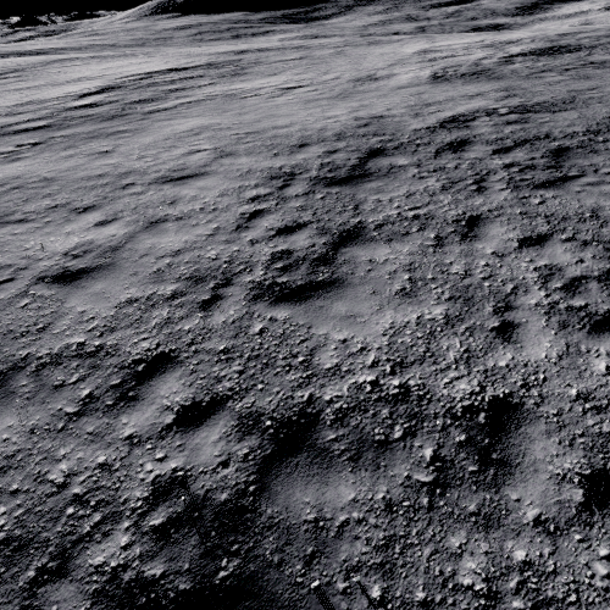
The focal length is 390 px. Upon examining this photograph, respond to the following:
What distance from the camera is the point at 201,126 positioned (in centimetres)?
1369

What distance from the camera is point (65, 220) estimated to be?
8.67m

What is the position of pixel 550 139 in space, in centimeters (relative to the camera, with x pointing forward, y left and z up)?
(988, -593, 397)

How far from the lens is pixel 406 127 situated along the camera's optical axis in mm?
11561

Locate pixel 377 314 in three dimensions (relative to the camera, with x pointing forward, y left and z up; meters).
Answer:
(5.43, -1.00, -0.14)

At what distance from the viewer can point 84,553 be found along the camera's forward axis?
11.2ft

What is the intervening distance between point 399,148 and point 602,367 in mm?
7556

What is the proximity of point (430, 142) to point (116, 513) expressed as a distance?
1052 cm

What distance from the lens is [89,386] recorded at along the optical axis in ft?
15.9

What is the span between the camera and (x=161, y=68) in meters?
27.7

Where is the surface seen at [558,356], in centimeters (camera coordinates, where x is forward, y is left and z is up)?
(462, -295, -62)

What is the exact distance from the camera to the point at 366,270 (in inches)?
246

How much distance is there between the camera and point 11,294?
6.58m

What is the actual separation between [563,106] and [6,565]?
15620 millimetres

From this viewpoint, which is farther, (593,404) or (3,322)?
(3,322)

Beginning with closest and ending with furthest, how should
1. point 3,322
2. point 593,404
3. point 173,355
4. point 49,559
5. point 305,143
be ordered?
1. point 49,559
2. point 593,404
3. point 173,355
4. point 3,322
5. point 305,143

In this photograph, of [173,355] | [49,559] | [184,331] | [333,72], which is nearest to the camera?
[49,559]

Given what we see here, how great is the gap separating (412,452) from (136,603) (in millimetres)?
2814

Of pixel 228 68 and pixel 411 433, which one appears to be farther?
pixel 228 68

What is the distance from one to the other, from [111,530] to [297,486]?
5.92ft

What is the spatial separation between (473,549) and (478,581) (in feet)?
0.75

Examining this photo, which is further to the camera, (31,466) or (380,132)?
(380,132)

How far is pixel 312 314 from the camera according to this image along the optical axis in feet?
18.2
